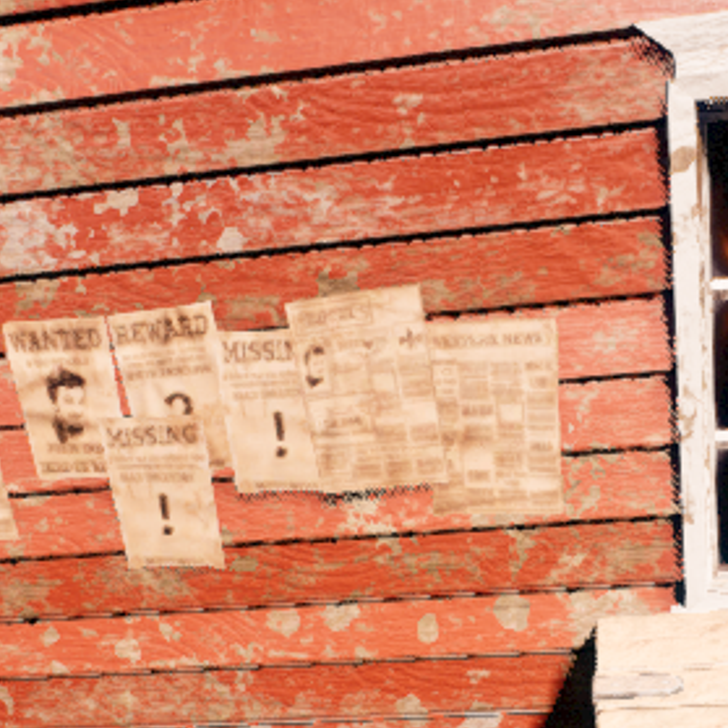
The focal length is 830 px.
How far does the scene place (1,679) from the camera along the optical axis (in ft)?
9.80

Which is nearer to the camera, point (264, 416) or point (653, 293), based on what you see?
point (653, 293)

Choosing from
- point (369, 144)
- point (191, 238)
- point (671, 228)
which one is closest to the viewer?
point (671, 228)

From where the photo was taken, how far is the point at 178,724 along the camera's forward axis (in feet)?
9.31

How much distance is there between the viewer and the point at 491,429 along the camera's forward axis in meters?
2.43

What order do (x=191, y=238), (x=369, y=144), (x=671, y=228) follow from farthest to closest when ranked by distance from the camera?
(x=191, y=238) > (x=369, y=144) > (x=671, y=228)

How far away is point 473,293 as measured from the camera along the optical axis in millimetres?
2419

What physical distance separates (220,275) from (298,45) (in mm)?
638

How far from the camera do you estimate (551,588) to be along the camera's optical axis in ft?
8.01

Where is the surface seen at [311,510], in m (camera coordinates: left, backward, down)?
(0.15, -2.63, 0.47)

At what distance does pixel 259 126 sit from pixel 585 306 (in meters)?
1.00

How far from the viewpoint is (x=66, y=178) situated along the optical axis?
269 cm

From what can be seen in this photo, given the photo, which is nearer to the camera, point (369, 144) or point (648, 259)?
point (648, 259)

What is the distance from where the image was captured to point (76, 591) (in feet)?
9.42

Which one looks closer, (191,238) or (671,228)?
(671,228)

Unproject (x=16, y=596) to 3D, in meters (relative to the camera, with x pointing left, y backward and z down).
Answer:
(1.13, -2.93, 0.80)

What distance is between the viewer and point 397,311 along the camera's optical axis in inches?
96.9

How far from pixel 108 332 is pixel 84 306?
0.10 meters

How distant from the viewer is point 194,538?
2.71m

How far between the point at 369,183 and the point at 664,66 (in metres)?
0.83

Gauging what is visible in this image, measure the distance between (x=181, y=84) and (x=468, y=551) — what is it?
1500 mm

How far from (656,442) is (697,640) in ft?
1.92

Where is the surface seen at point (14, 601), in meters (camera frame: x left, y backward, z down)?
(1.14, -2.94, 0.81)
